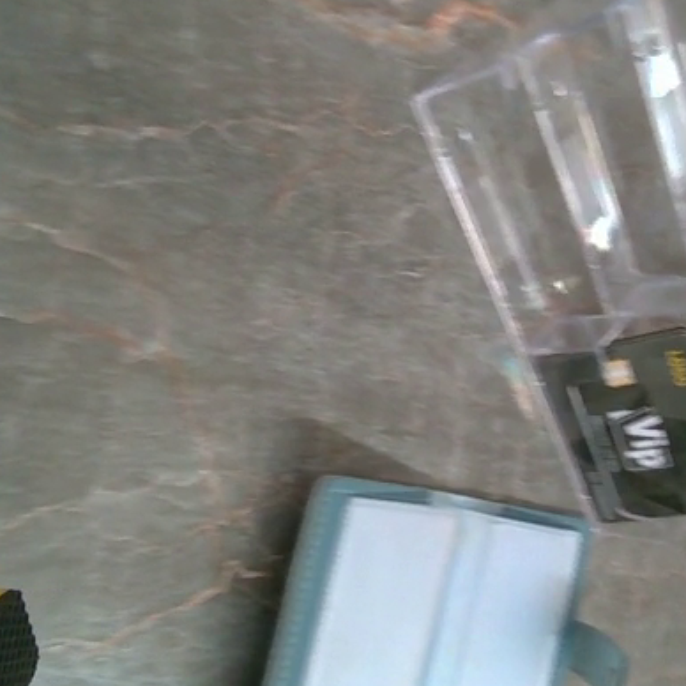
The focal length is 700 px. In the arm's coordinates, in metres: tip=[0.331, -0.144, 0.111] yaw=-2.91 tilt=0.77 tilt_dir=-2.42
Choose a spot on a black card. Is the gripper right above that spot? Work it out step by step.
Black card: at (642, 432)
Spot straight below the gripper: (111, 477)
Offset right in the picture ≈ 0.184 m
Offset up in the picture ≈ -0.011 m (measured parallel to the ground, though from here the point appears above the landing spot)
Picture right, in the arm's axes = (cos(yaw), sin(yaw)) = (cos(-2.91), sin(-2.91)) = (-0.973, -0.230)
Picture up, in the arm's axes = (-sin(yaw), cos(yaw)) = (0.230, -0.973)
Move = offset right × picture right + offset up × picture up = 0.184 × (-0.973, -0.230) + (-0.011) × (0.230, -0.973) = (-0.182, -0.032) m
New position = tip + move = (0.331, -0.144) + (-0.182, -0.032) = (0.149, -0.176) m
Length of the move = √((-0.182)² + (-0.032)²) = 0.185 m
Lined up (within 0.02 m)? 0.185 ≥ 0.02, so no
